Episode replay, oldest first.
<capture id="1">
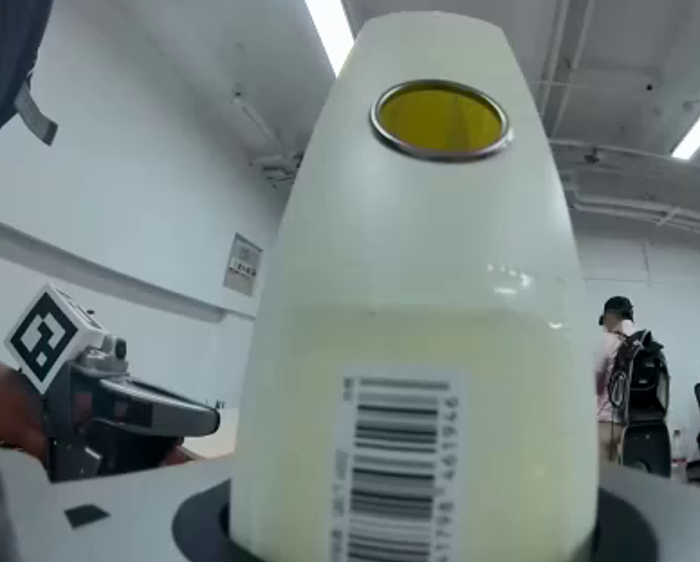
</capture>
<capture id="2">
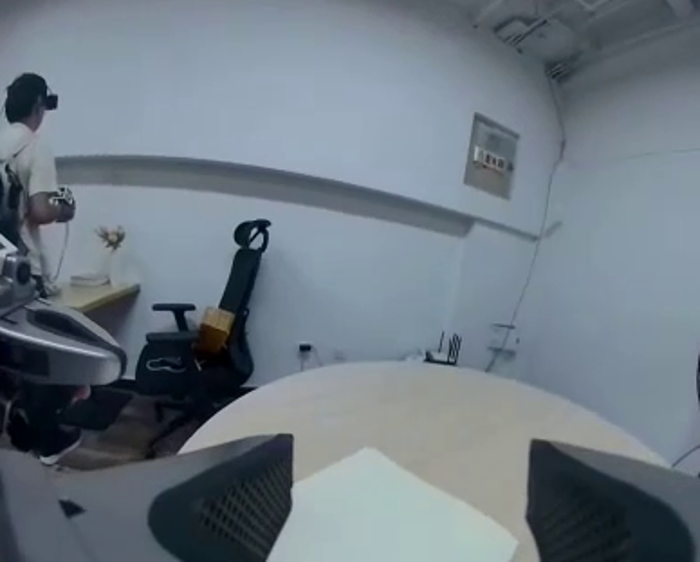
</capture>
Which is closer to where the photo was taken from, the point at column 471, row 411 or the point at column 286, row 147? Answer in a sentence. Between the point at column 471, row 411 and the point at column 286, row 147, the one closer to the camera is the point at column 471, row 411.
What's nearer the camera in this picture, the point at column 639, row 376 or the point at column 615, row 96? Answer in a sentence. Of the point at column 639, row 376 and the point at column 615, row 96, the camera is closer to the point at column 639, row 376.
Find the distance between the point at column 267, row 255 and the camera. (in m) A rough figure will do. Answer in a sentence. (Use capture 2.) The point at column 267, row 255 has a depth from the camera of 1.7 meters.
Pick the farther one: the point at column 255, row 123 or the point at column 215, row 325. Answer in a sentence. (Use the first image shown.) Of the point at column 255, row 123 and the point at column 215, row 325, the one farther from the camera is the point at column 215, row 325.
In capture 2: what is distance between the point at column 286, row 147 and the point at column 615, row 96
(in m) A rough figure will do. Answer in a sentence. The distance separating the point at column 286, row 147 and the point at column 615, row 96 is roughly 2.5 meters.
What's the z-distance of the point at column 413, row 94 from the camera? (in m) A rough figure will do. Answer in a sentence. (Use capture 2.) By my estimate, the point at column 413, row 94 is 1.6 meters from the camera.
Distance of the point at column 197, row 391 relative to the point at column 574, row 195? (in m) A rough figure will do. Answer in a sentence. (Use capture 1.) The vector from the point at column 574, row 195 to the point at column 197, row 391 has a length of 4.2 meters.
